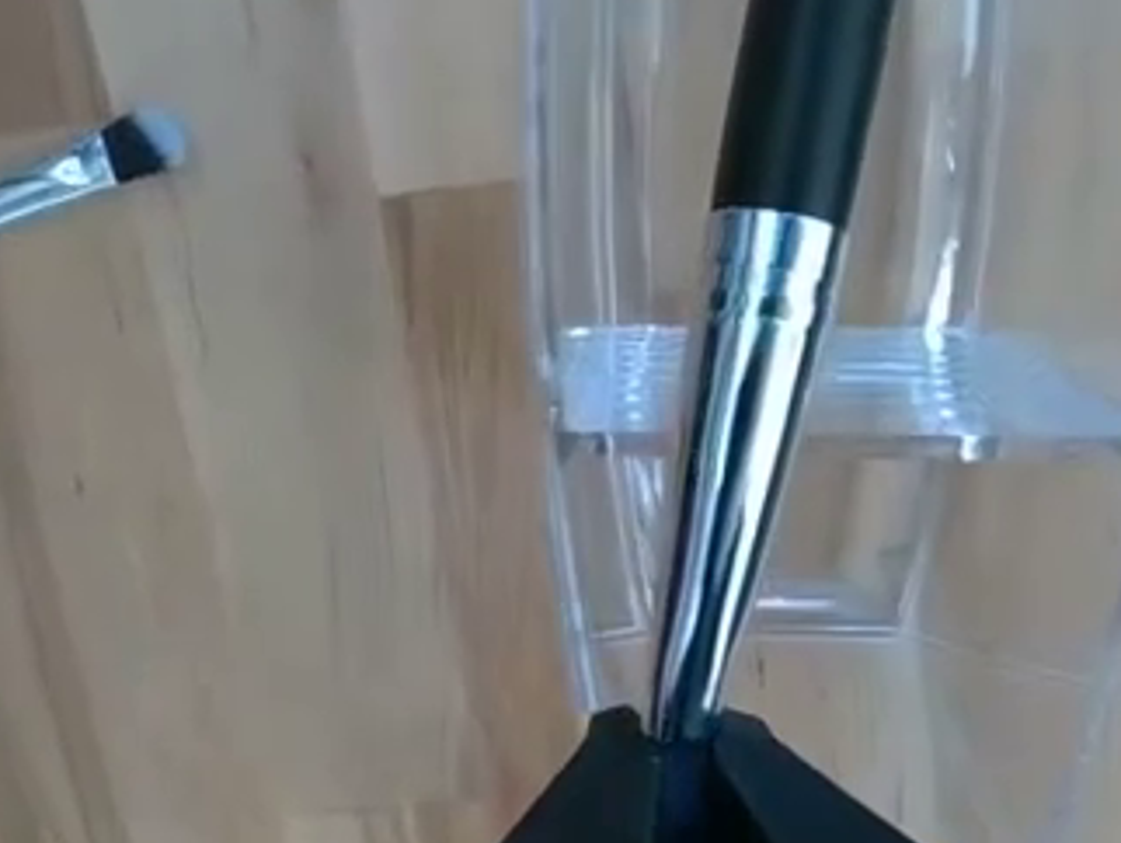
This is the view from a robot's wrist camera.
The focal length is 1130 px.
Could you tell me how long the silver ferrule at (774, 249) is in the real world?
Estimated 0.045 metres.

